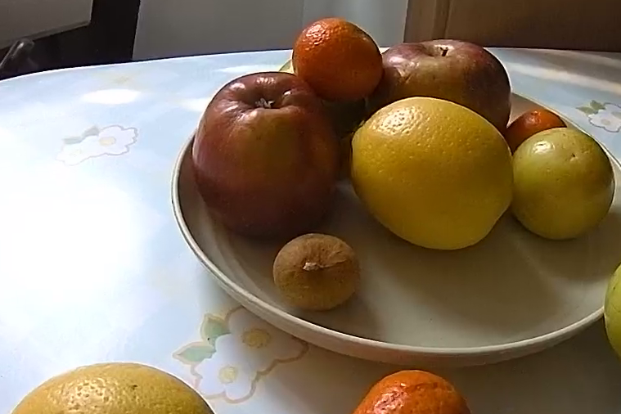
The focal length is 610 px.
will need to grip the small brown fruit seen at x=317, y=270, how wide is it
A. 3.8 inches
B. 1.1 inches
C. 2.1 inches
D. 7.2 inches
B. 1.1 inches
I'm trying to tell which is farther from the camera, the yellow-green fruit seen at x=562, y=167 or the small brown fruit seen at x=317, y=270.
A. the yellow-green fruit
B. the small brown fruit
A. the yellow-green fruit
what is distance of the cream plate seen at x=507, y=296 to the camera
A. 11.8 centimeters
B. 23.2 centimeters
B. 23.2 centimeters
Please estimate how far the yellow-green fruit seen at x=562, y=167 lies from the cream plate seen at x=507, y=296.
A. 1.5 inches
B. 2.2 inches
B. 2.2 inches
